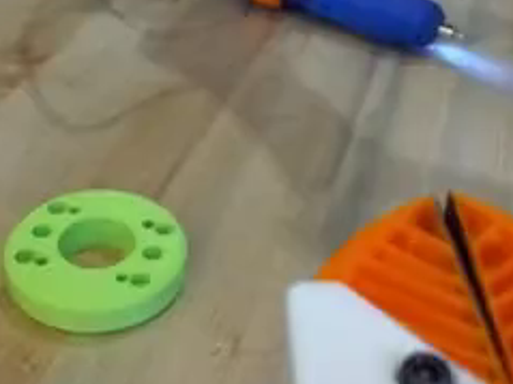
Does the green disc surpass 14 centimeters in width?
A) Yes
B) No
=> B
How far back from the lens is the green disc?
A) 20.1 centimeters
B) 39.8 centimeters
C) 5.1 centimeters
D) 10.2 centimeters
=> B
